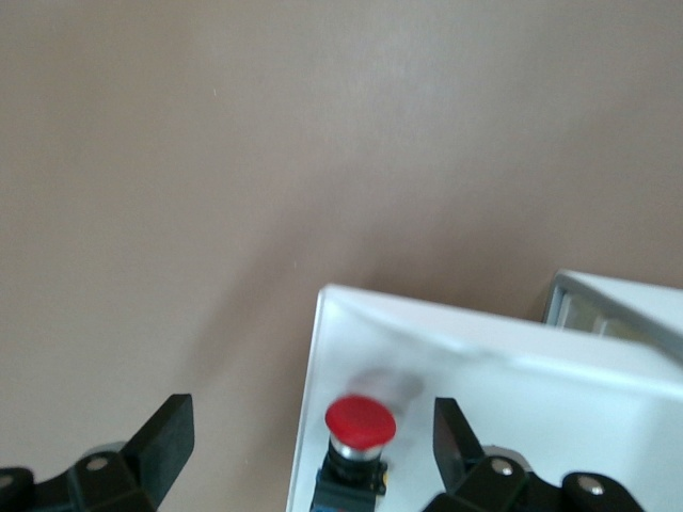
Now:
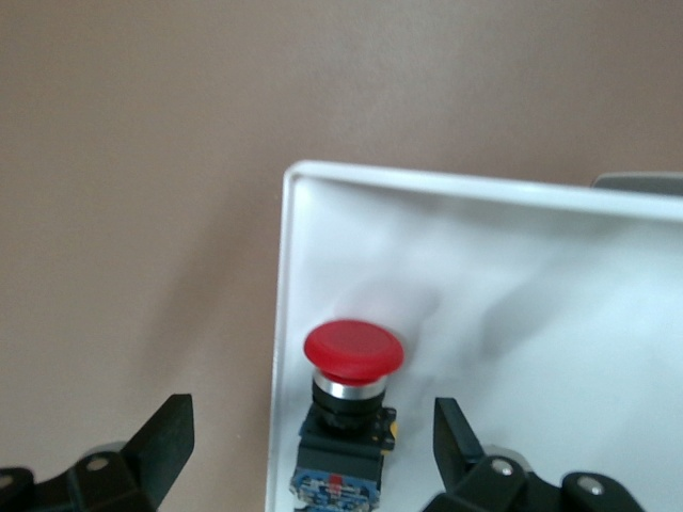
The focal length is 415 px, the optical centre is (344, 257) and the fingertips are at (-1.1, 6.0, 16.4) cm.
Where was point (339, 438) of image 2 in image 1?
[346, 485]
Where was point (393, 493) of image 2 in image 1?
out of view
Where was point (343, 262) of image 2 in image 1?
[356, 357]
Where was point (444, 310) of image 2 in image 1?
[427, 395]
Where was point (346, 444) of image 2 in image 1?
[350, 489]
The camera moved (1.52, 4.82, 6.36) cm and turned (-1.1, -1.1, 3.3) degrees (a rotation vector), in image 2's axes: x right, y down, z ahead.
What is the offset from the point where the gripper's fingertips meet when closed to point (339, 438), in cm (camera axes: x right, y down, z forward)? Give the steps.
Match in image 1: (346, 485)
Lens distortion: small
With the camera's turn undone = (346, 485) rotated by (1.1, 1.1, -3.3) degrees = (367, 474)
Parallax in y = 474 − 438 = 36 px
Pixels from centre = 474 − 257 = 217 px
Depth = (focal length × move down − pixels from centre × move ahead) ÷ parallax = (415 × 4.82 − 217 × 6.36) ÷ 36 = (2000.3 − 1380.12) ÷ 36 = 620.18 ÷ 36 = 17.2 cm
Right of the camera = (x − centre x) × depth ÷ focal length = (339 − 344) × 17.2 ÷ 415 = -0.2 cm
Down from the camera = (y − centre y) × depth ÷ focal length = (438 − 257) × 17.2 ÷ 415 = 7.5 cm
Offset = (right, down, depth) − fingertips = (-0.2, 7.5, 17.2) − (-1.1, 6.0, 16.4) = (0.9, 1.5, 0.8) cm
Between the fingers? maybe
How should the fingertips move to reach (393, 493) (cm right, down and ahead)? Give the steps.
Match in image 1: out of view, so can't triangulate
Depth ≈ 19.4 cm
Right of the camera ≈ 2.3 cm
Down from the camera ≈ 11.2 cm
Offset = (right, down, depth) − fingertips = (2.3, 11.2, 19.4) − (-1.1, 6.0, 16.4) = (3.4, 5.2, 3.0) cm
Between the fingers? no
